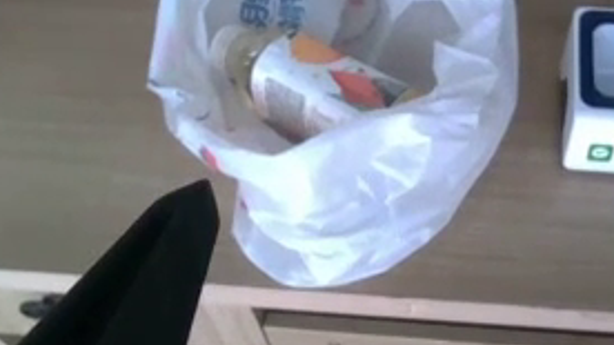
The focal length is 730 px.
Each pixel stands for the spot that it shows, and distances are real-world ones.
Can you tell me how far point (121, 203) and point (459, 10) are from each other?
0.940 ft

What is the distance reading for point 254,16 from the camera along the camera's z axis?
2.052 feet

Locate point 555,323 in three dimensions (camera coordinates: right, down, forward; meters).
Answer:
(0.166, 0.103, 0.480)

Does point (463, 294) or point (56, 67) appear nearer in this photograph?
point (463, 294)

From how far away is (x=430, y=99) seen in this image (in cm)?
45.2

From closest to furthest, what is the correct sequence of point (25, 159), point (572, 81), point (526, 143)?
point (572, 81) < point (526, 143) < point (25, 159)

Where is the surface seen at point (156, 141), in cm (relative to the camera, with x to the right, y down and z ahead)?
(-11.3, -2.2, 60.2)

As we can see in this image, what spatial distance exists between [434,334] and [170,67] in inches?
11.13

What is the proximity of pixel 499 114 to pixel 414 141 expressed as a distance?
8.7 centimetres

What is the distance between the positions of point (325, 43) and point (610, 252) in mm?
281

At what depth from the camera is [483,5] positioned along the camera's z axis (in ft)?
1.766

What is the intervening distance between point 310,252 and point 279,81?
14.5 cm

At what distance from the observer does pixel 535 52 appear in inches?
24.38

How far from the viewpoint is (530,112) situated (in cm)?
57.9

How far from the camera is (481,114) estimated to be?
0.465m

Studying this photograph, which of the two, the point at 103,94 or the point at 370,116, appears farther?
the point at 103,94

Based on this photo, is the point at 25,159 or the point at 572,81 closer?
the point at 572,81

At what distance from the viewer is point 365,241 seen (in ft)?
1.473

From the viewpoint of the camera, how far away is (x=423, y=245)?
20.12 inches

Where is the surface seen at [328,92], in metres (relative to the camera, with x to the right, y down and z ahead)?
(0.015, -0.054, 0.527)

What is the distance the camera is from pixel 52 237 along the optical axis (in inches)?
21.89

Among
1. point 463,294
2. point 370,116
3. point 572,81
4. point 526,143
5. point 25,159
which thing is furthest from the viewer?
point 25,159

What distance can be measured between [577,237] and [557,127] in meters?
0.103
